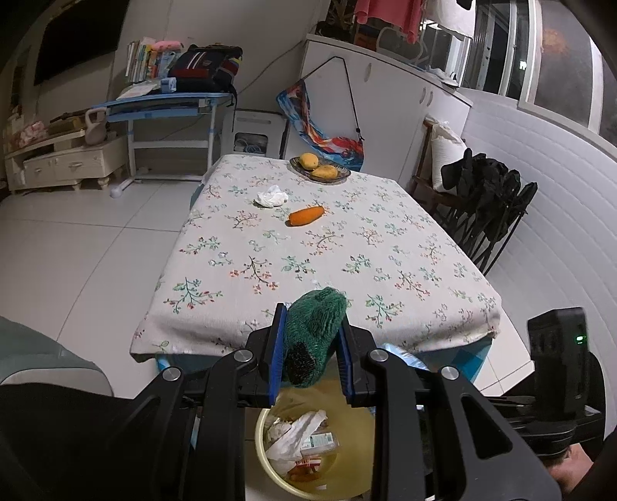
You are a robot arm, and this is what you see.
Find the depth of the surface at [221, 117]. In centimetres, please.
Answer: 116.7
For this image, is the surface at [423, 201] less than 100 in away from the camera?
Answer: Yes
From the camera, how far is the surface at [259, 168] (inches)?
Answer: 20.2
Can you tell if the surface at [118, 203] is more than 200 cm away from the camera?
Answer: No
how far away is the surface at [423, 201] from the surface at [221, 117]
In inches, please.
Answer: 53.4
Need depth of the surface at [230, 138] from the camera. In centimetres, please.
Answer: 120.4
